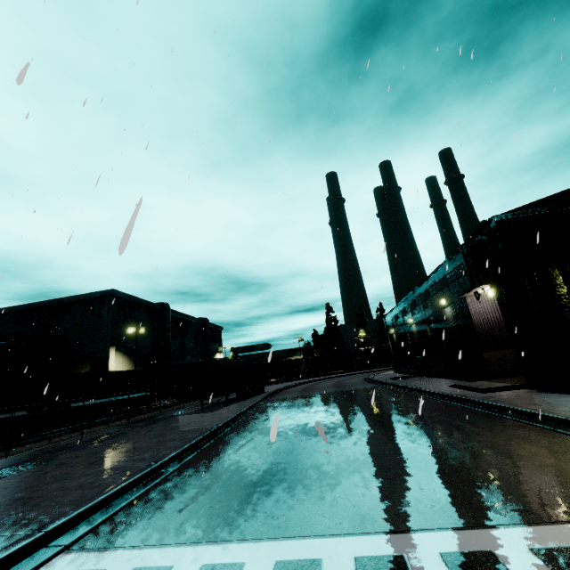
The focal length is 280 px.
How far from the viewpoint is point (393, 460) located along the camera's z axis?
22.9 feet

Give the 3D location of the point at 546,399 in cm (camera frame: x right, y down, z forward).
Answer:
(954, 418, 1040)

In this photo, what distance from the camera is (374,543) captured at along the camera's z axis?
395 cm

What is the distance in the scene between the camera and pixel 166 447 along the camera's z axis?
10.4 m

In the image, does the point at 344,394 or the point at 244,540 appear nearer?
the point at 244,540

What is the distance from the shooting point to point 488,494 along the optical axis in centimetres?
483

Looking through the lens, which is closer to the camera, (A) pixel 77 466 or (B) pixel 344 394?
(A) pixel 77 466

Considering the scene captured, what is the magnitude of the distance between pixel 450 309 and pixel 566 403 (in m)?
11.0

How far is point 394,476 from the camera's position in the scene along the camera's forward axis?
19.8 feet

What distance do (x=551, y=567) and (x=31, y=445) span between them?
20.8 meters

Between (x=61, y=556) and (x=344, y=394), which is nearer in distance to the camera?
(x=61, y=556)

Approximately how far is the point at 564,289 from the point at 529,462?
10.0m

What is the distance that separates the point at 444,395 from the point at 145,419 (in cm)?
2211

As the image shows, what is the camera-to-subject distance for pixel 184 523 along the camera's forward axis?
518 cm

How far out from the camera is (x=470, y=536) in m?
3.84

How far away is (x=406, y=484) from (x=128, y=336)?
44.5m

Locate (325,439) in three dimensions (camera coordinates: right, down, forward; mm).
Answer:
(1393, 5312, 9797)

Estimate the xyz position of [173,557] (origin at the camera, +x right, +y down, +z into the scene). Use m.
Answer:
(-1.65, 4.03, 4.20)

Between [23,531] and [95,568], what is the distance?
2.08 m

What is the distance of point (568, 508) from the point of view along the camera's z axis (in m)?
4.18

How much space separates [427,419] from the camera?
1091 cm

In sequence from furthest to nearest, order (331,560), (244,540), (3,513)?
(3,513) → (244,540) → (331,560)

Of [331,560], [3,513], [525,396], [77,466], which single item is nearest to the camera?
[331,560]
